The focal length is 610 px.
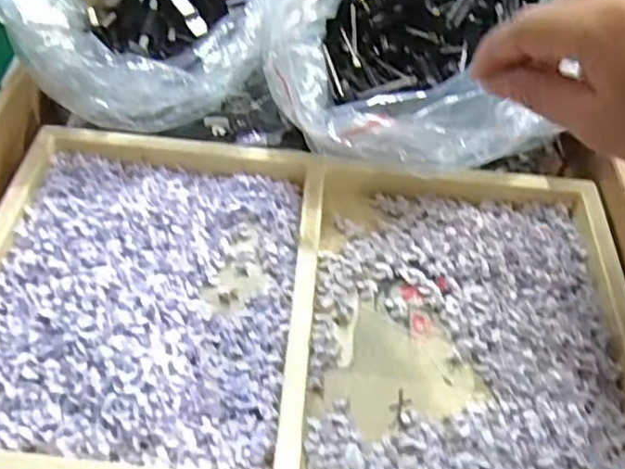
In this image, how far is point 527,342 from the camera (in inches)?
11.69

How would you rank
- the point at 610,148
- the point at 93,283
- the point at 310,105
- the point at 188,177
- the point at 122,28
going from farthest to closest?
the point at 122,28, the point at 188,177, the point at 310,105, the point at 93,283, the point at 610,148

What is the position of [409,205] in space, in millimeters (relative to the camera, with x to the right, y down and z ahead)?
(56, -17, 355)

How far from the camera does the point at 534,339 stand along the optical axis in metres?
0.296

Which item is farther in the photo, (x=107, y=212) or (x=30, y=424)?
(x=107, y=212)

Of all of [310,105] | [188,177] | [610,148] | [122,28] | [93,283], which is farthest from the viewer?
[122,28]

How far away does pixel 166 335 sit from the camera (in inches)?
11.13

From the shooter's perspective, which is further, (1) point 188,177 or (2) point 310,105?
(1) point 188,177

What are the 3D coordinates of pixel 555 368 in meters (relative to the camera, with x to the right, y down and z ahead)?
(0.114, 0.063, 0.289)

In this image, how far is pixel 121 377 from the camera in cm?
25.7

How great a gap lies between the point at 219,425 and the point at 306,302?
6.8 centimetres

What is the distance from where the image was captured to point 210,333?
0.962 ft

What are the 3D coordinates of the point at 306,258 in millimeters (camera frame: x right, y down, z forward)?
(-3, 12, 307)

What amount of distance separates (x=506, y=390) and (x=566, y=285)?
0.070 meters

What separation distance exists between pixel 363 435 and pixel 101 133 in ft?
0.726

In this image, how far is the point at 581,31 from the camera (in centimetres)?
21.7

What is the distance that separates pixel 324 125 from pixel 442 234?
91mm

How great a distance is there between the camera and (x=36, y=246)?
0.303m

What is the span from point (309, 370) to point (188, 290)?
74mm

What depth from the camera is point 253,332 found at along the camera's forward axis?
295mm

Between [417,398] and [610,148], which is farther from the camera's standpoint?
[417,398]

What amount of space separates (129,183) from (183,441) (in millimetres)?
152

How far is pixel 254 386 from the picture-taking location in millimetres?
278
